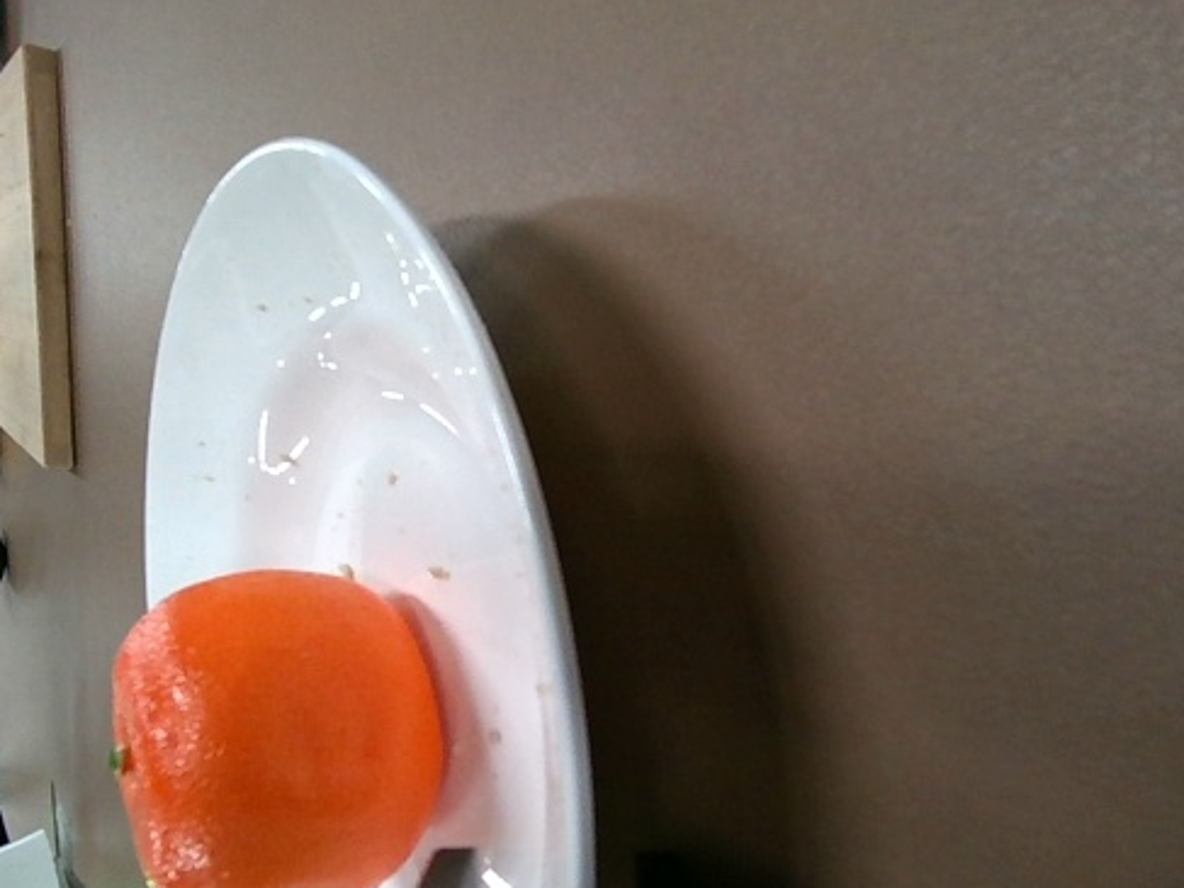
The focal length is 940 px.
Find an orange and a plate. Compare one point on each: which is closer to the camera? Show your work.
Orange: at (278, 721), depth ≈ 17.4 cm
Plate: at (336, 429), depth ≈ 23.1 cm
Compare the depths: 17.4 < 23.1
Closer to the camera: orange
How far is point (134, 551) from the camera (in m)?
0.466
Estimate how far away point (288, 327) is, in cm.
21.8
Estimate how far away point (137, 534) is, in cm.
45.8
